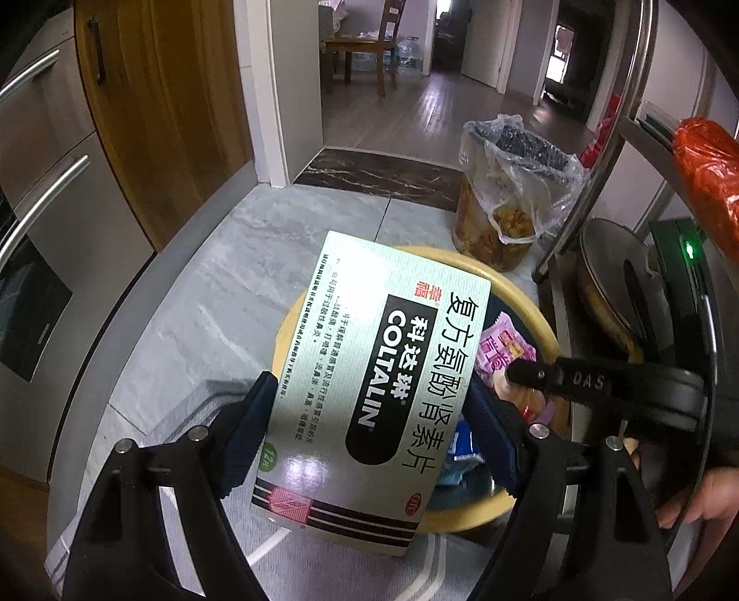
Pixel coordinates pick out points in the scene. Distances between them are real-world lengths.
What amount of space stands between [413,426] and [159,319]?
650mm

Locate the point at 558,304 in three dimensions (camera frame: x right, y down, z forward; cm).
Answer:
(37.8, 0.3, 46.8)

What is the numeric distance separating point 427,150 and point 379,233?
1.916 feet

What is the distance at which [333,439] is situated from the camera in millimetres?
97

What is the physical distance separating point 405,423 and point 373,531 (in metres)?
0.050

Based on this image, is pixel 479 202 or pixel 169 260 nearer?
pixel 479 202

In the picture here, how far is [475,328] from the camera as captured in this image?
0.105 metres

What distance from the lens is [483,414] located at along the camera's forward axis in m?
0.088

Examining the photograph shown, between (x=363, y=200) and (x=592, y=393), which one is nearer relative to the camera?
(x=592, y=393)

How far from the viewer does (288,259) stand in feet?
2.076

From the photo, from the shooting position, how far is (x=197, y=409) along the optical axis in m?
0.214

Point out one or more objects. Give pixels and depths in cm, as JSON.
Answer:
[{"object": "wooden door", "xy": [166, 106], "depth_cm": 36.4}, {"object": "pale green medicine box", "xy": [370, 383], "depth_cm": 10.1}]

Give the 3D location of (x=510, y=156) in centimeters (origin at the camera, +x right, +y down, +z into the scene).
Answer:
(23.9, -24.2, 38.2)

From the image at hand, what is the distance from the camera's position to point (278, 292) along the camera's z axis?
0.579 m

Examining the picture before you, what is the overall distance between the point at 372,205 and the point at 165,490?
0.765m

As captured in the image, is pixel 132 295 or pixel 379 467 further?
pixel 132 295

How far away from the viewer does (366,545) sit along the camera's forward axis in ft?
0.283

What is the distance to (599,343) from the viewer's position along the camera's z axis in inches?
15.33
